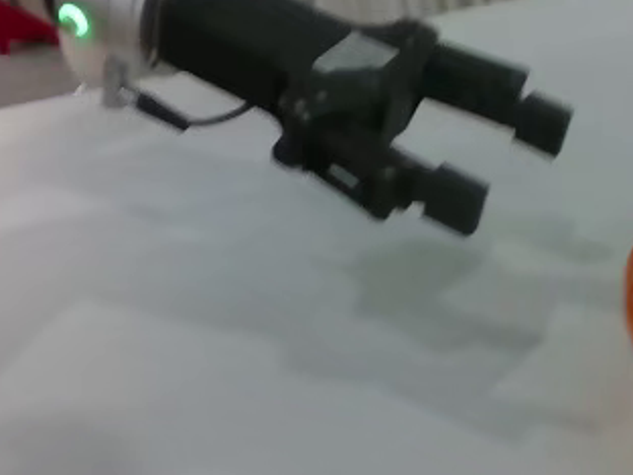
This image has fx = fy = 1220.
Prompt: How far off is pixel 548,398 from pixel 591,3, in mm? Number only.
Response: 424

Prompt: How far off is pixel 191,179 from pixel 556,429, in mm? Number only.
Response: 291

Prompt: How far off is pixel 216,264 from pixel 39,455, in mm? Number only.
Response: 136

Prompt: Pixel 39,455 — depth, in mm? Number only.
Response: 455

